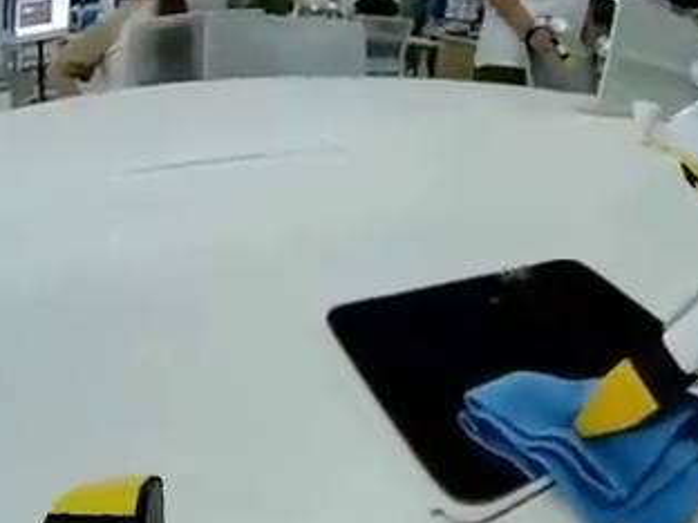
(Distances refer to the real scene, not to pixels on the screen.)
I'd like to know the distance between pixel <197, 307> and pixel <189, 52>. Tell me briefly. About 1054 mm, straight-line.
I'm trying to figure out if pixel <332, 135> or pixel <643, 481> is closer to the camera. Which? Tell me briefly. Pixel <643, 481> is nearer.
How far does pixel <197, 307> lie from the point of view of this shot? Tell me briefly. Estimated at 322 mm.
Could you check which is nearer to the camera, pixel <602, 200> or pixel <381, 472>? Tell me briefly. That's pixel <381, 472>.
Estimate how far pixel <341, 490> lies from pixel <381, 472> in the physical scene. Tell me briefly. My estimate is 22 mm.
